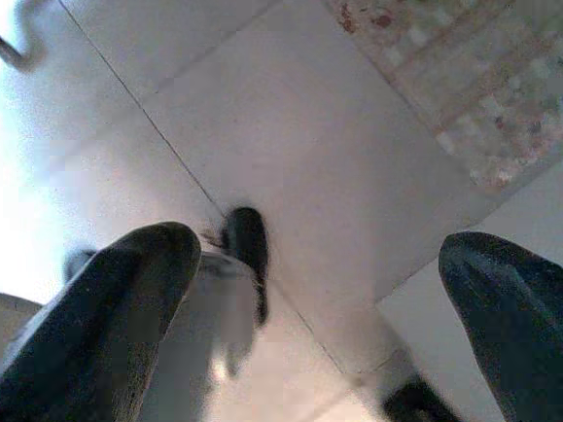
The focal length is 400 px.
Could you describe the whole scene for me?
The camera looks down at a pale tiled floor, with a gripper finger on each side of the view. A patterned mat lies in the upper right, above a plain white surface, and what looks like someone's foot and grey clothing shows near the lower left. Bright light falls across the floor on the left.
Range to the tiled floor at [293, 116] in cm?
63.8
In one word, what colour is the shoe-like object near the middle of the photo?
Black
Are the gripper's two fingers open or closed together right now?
Open, spread apart
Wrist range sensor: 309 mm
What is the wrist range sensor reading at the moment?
The wrist range sensor reads 309 mm.
